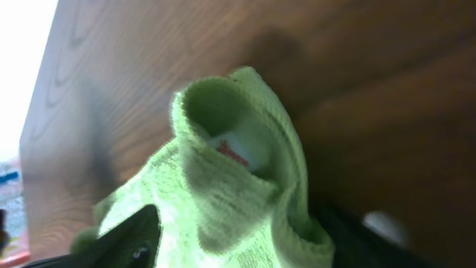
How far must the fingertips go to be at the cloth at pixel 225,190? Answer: 1.7 cm from the fingertips.
